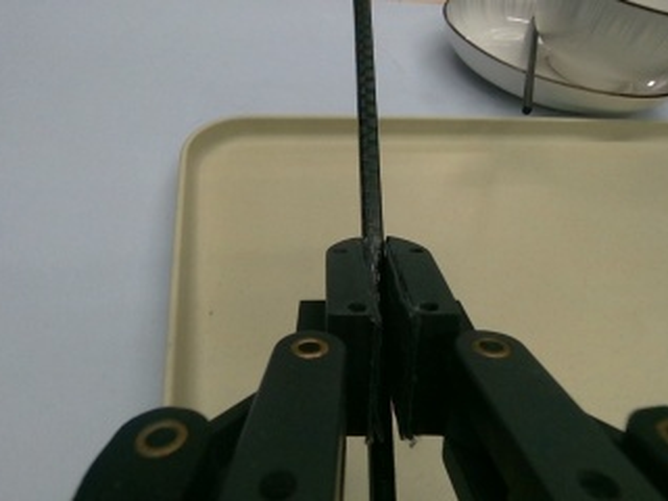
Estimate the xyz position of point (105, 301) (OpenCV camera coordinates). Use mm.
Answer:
(-86, 19, 169)

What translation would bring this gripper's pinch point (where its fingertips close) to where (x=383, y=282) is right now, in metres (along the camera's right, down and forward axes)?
(0.002, -0.001, -0.015)

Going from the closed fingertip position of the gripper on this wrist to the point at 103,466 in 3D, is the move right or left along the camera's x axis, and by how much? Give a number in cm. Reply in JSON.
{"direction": "left", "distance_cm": 3.5}

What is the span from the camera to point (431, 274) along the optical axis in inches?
3.56

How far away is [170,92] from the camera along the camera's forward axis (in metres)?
0.270

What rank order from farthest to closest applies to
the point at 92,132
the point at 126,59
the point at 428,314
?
the point at 126,59 > the point at 92,132 > the point at 428,314

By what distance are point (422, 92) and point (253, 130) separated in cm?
13.2

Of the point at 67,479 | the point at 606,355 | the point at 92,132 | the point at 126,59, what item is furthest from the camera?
the point at 126,59

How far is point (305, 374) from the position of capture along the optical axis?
6.5 centimetres

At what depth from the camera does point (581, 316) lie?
0.192m

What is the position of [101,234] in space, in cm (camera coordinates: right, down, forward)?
(-9.9, -0.7, 19.0)

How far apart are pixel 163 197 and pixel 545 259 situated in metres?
0.180

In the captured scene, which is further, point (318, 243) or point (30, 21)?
point (30, 21)

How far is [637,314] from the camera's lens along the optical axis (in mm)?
196

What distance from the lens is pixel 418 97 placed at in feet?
1.002

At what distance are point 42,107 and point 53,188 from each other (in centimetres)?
7.2

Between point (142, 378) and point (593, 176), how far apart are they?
0.257 meters

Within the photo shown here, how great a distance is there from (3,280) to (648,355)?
0.834ft

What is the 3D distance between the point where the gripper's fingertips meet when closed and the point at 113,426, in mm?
94

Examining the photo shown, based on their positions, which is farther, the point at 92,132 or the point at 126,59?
the point at 126,59

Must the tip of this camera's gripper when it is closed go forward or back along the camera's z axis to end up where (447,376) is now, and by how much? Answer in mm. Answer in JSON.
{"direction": "back", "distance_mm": 36}

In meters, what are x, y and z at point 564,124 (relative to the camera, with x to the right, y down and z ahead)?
(0.141, -0.077, 0.278)

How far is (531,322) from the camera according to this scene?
0.186m

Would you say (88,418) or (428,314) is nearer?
(428,314)

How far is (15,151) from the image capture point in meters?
0.219

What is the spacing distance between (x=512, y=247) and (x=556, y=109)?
5.87 inches

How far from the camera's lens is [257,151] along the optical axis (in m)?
0.237
